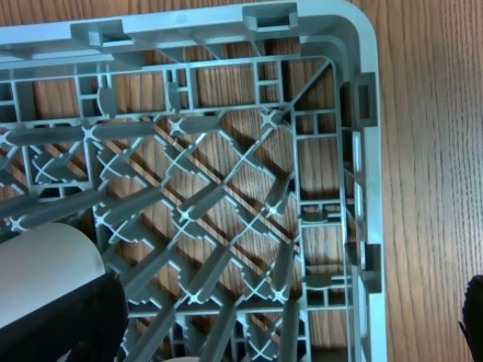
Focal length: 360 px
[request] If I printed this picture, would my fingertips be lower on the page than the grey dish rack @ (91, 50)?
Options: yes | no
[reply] yes
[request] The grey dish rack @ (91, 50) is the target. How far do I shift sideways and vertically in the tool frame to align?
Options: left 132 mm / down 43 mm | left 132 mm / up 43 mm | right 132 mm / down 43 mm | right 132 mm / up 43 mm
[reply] left 132 mm / up 43 mm
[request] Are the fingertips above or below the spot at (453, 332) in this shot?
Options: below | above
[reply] above
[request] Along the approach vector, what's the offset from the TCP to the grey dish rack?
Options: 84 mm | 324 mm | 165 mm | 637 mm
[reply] 165 mm
